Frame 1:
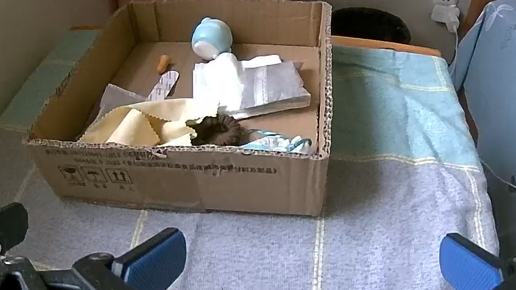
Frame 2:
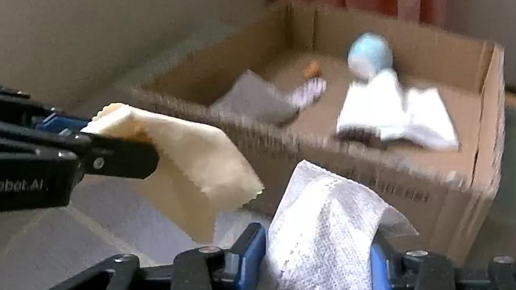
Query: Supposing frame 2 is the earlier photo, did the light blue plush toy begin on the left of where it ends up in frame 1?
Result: no
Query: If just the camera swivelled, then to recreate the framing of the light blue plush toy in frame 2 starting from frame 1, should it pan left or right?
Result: left
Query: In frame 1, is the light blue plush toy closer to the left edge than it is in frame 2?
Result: yes
